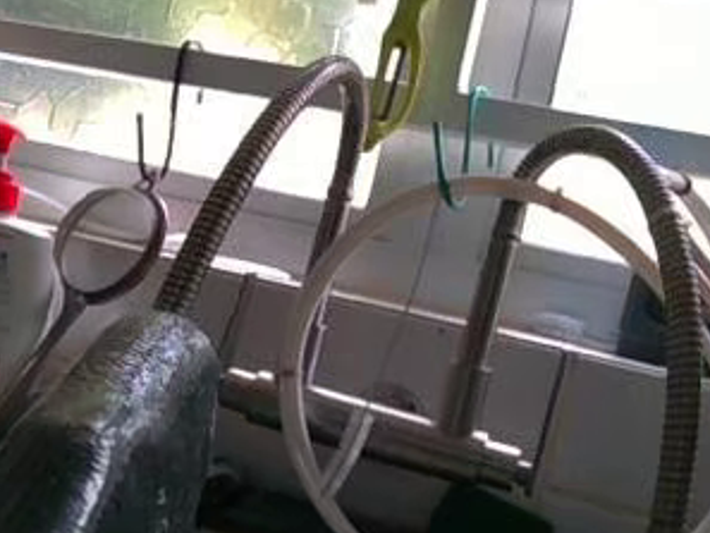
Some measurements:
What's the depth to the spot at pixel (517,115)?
22.7 in
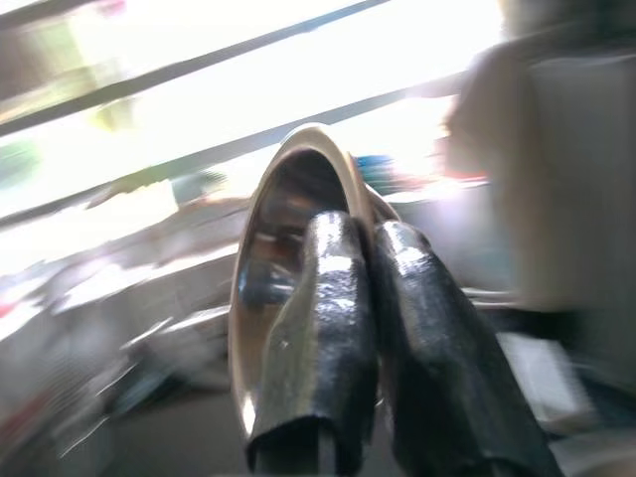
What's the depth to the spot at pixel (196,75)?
20.1 in
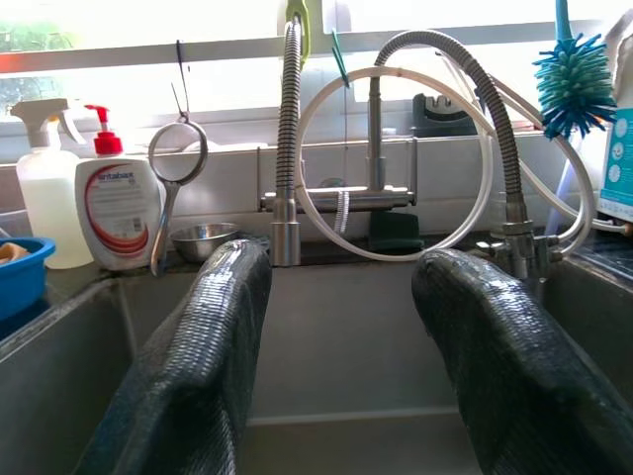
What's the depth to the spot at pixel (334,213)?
18.8 in
